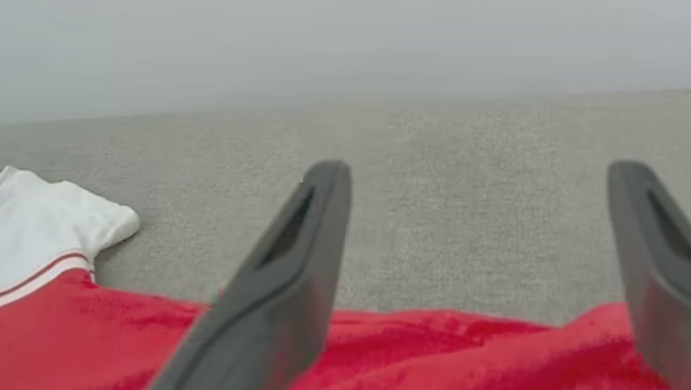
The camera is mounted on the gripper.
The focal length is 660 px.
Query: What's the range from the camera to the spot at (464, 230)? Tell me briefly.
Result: I'd say 33.4 cm.
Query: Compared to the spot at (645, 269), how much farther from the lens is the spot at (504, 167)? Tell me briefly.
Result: Roughly 29.1 cm farther from the camera.
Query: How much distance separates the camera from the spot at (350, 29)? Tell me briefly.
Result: Estimated at 64.8 cm.
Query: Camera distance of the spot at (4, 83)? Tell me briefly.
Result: Its depth is about 81.4 cm.
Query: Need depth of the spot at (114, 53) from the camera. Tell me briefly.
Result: It's 74.3 cm away.
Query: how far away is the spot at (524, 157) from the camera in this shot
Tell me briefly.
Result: Its depth is about 37.9 cm.
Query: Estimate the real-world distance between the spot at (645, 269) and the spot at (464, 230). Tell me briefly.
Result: Estimated: 25.1 cm.
